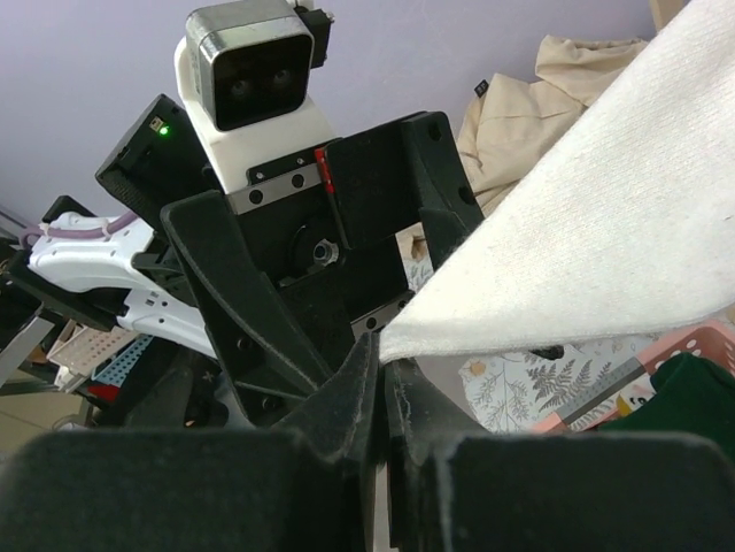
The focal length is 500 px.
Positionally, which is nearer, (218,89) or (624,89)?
(624,89)

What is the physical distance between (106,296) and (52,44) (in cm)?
32.9

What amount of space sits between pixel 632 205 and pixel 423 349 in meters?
0.062

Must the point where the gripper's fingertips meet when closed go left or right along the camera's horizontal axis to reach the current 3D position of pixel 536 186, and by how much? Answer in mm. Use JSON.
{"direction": "right", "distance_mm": 38}

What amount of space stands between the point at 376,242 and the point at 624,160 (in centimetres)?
13.4

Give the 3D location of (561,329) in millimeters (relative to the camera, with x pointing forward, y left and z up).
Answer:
(123, -49, -13)

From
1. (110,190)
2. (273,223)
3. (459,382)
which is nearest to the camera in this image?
(273,223)

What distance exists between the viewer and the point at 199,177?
0.882ft

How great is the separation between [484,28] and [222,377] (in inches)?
28.77

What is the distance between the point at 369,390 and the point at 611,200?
0.075 metres

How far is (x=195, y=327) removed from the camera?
52.0 centimetres

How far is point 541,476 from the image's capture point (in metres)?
0.031

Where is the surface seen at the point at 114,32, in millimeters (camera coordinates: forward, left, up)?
(609, 305, 293)

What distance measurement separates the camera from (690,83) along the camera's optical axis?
10.9 centimetres

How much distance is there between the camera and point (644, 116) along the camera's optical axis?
11.3cm

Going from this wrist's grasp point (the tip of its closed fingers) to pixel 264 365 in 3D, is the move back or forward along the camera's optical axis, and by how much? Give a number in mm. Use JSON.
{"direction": "forward", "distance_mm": 57}

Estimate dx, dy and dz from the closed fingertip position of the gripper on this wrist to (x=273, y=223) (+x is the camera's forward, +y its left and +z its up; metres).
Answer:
(0.069, 0.045, 0.043)

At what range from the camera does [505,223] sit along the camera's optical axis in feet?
0.411

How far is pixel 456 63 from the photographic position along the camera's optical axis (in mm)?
717

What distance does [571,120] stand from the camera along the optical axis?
0.667 m

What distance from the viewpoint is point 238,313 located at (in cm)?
17.9

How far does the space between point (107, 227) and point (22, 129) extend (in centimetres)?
36.6

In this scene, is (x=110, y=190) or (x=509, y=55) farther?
(x=509, y=55)

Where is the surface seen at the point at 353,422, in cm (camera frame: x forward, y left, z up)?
(7.9, 0.2, -2.3)

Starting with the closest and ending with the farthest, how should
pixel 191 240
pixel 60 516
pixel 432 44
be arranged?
pixel 60 516 < pixel 191 240 < pixel 432 44

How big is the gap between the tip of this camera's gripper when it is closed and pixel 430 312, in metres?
0.026
